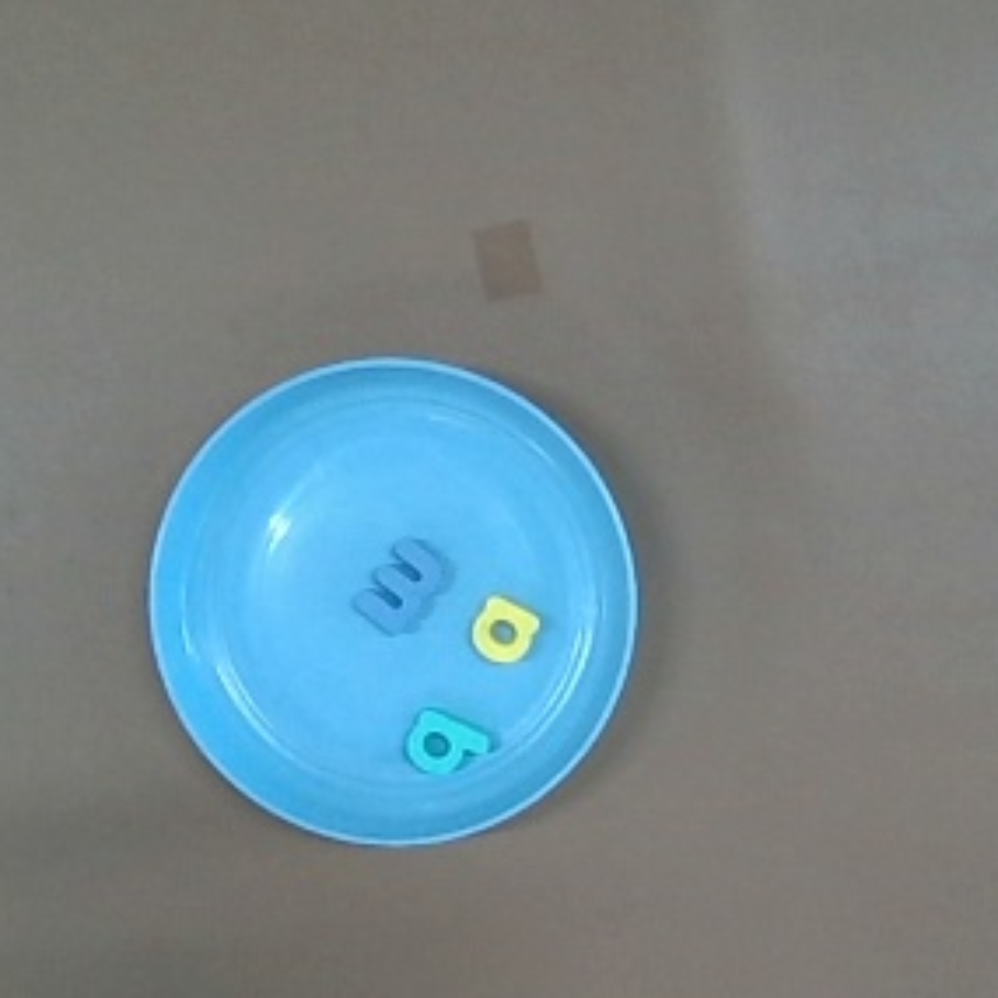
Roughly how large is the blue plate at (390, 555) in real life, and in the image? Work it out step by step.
True span ≈ 19.6 cm
Edge pixels: (152, 602), (635, 602)
Span in the image = 635 − 152 = 483 px
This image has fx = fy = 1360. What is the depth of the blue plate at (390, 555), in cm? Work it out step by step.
Distance = focal length × true span / span in the image = 1360 × 19.6 / 483 = 55.2 cm
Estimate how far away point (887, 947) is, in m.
0.577
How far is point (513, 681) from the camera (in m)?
0.565
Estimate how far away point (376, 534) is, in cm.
56.3
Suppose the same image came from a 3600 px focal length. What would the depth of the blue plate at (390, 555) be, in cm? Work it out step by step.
Distance = focal length × true span / span in the image = 3600 × 19.6 / 483 = 146.1 cm
